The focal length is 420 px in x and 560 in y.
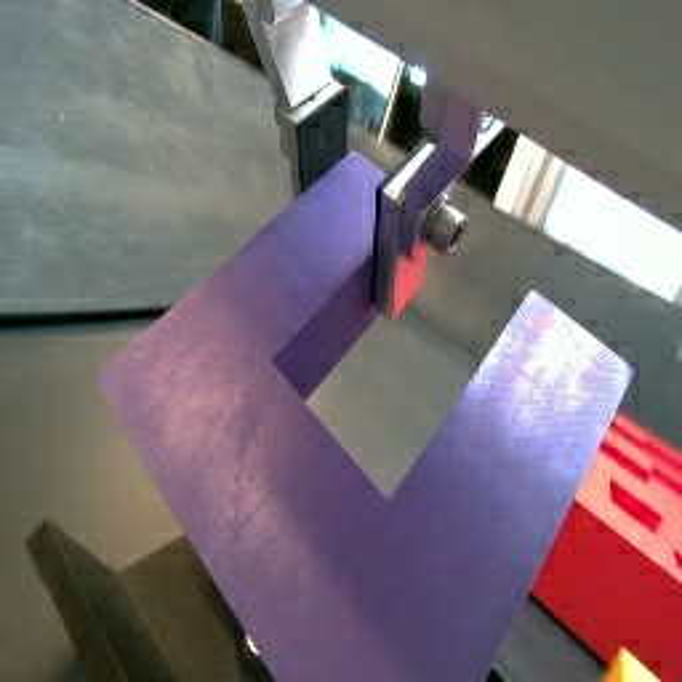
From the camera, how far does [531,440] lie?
0.133m

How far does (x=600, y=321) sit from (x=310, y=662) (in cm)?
48.7

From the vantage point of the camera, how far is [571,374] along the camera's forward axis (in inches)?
5.72

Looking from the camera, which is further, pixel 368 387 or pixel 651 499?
pixel 368 387

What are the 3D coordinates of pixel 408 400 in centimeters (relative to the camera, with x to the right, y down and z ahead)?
(6.7, 4.1, 37.2)

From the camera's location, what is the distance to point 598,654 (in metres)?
0.217

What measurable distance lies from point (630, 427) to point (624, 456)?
3.20 inches

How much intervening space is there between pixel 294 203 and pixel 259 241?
0.022m

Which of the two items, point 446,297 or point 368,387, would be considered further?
point 446,297

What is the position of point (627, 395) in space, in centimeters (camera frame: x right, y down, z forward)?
(32.6, 4.6, 45.7)

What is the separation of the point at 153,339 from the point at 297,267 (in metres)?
0.057

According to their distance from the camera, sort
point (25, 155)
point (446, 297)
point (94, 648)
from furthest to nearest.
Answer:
point (446, 297), point (25, 155), point (94, 648)

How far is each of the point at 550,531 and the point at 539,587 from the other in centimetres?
13.8

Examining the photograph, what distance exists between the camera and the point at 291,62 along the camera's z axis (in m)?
0.166

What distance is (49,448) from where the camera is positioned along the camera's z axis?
18.1 cm

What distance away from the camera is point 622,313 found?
0.463 m

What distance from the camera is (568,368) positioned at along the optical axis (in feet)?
0.480

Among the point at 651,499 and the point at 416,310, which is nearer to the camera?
the point at 651,499

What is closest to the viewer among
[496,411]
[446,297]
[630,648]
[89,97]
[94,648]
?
[94,648]

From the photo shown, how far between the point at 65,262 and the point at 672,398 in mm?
564

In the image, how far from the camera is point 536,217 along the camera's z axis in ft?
1.846

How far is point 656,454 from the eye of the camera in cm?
36.8

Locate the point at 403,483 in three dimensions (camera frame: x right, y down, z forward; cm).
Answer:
(2.1, 3.3, 12.7)
